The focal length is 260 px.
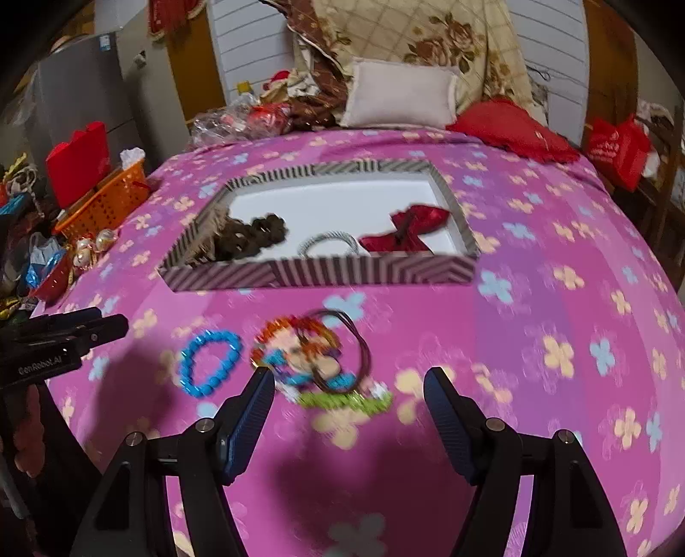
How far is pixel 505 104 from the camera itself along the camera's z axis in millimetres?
582

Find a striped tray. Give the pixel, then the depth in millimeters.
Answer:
[326, 274], 231 millimeters

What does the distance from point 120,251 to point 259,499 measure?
0.518m

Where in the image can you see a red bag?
(617, 146)

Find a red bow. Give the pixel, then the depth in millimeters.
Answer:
[407, 232], 261 millimeters

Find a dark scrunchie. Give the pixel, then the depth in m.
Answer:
[257, 234], 0.284 m

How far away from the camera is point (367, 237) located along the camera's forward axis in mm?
272

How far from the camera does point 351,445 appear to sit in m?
0.153

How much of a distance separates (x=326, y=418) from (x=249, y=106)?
118.5 cm

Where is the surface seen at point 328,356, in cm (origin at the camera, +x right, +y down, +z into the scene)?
(-1.2, 3.8, 19.0)

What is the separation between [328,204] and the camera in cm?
34.4

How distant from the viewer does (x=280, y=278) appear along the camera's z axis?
0.783ft

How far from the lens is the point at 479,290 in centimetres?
22.4

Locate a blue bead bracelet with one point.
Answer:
(210, 362)

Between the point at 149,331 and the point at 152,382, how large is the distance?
7.0cm

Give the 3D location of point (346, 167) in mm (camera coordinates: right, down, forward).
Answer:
(3, -208, 364)

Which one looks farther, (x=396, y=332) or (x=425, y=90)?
(x=425, y=90)

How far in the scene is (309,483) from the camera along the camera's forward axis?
0.138 m

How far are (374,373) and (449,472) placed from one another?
3.49 inches

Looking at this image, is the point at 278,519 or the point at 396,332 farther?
the point at 396,332

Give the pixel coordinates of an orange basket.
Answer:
[107, 202]

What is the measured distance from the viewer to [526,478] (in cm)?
11.6

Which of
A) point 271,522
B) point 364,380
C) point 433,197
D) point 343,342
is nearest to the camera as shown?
point 271,522
